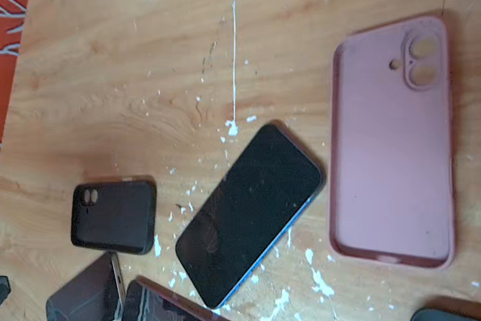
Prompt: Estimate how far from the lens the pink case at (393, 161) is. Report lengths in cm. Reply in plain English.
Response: The pink case at (393, 161) sits about 23.1 cm away.

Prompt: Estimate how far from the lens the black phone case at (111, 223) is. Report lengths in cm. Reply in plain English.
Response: 41.0 cm.

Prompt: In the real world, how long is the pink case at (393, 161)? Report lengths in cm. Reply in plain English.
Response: Looks like 15.4 cm.

